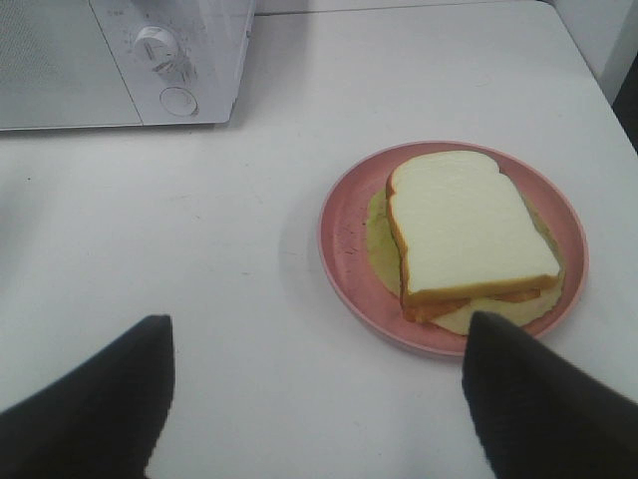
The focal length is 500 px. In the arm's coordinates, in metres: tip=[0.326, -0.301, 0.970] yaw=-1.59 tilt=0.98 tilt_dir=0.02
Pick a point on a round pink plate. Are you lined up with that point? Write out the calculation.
Round pink plate: at (344, 235)
Spot straight below the gripper: below the picture
Error right in the picture ≈ 0.016 m
Error up in the picture ≈ 0.186 m
Picture right, in the arm's axes = (cos(yaw), sin(yaw)) = (cos(-1.59), sin(-1.59)) = (-0.019, -1.000)
Picture up, in the arm's axes = (-sin(yaw), cos(yaw)) = (1.000, -0.019)
Move = error right × picture right + error up × picture up = 0.016 × (-0.019, -1.000) + 0.186 × (1.000, -0.019) = (0.186, -0.020) m
Target = tip + move = (0.326, -0.301) + (0.186, -0.020) = (0.512, -0.321) m
Length of the move = √(0.186² + (-0.020)²) = 0.187 m
Lined up (within 0.02 m)? 0.187 ≥ 0.02, so no
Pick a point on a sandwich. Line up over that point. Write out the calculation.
Sandwich: at (464, 235)
Spot straight below the gripper: below the picture
Error right in the picture ≈ 0.102 m
Error up in the picture ≈ 0.155 m
Picture right, in the arm's axes = (cos(yaw), sin(yaw)) = (cos(-1.59), sin(-1.59)) = (-0.019, -1.000)
Picture up, in the arm's axes = (-sin(yaw), cos(yaw)) = (1.000, -0.019)
Move = error right × picture right + error up × picture up = 0.102 × (-0.019, -1.000) + 0.155 × (1.000, -0.019) = (0.153, -0.105) m
Target = tip + move = (0.326, -0.301) + (0.153, -0.105) = (0.479, -0.406) m
Length of the move = √(0.153² + (-0.105)²) = 0.186 m
Lined up before the move (within 0.02 m)? 0.186 ≥ 0.02, so no
